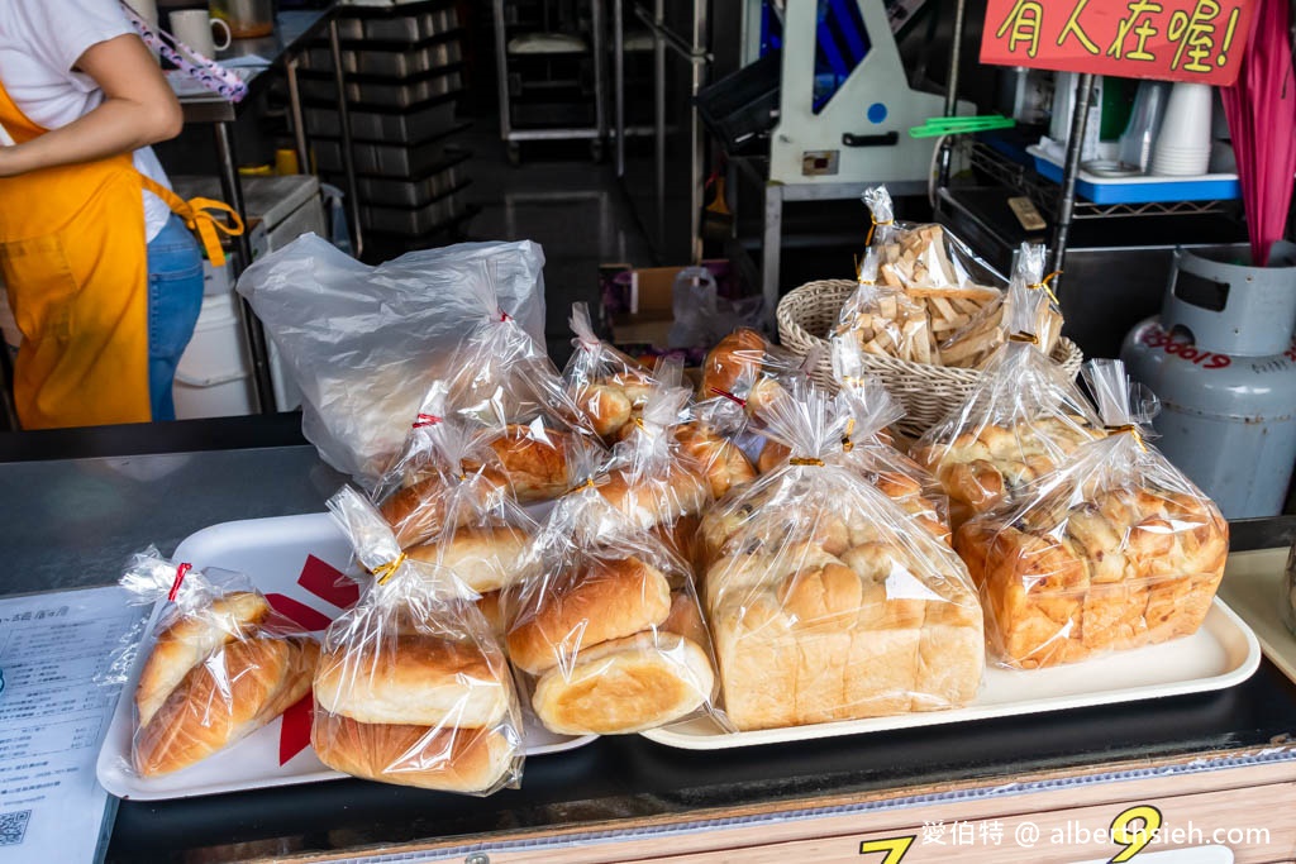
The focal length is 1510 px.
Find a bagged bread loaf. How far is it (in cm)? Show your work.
Pixel: (830, 590)
Opposite edges: (768, 409), (891, 711)
Apparent size = √((891 − 768)² + (711 − 409)²) = 326 px
Physical size ≈ 20.3 cm
Depth = focal length × physical size / apparent size = 1510 × 20.3 / 326 = 94.0 cm
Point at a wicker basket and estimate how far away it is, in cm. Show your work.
Pixel: (892, 372)
Opposite edges: (777, 318), (1073, 377)
Apparent size = √((1073 − 777)² + (377 − 318)²) = 302 px
Physical size ≈ 25.7 cm
Depth = focal length × physical size / apparent size = 1510 × 25.7 / 302 = 128.5 cm
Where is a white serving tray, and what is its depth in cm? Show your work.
Pixel: (1039, 687)
Opposite edges: (641, 734), (1257, 650)
Apparent size = √((1257 − 641)² + (734 − 650)²) = 622 px
Physical size ≈ 40.0 cm
Depth = focal length × physical size / apparent size = 1510 × 40.0 / 622 = 97.1 cm
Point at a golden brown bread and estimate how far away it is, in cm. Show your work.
Pixel: (1094, 574)
Opposite edges: (982, 597), (1227, 548)
Apparent size = √((1227 − 982)² + (597 − 548)²) = 250 px
Physical size ≈ 16.1 cm
Depth = focal length × physical size / apparent size = 1510 × 16.1 / 250 = 97.2 cm
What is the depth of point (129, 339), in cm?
177.3
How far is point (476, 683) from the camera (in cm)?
88.0
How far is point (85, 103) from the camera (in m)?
1.623
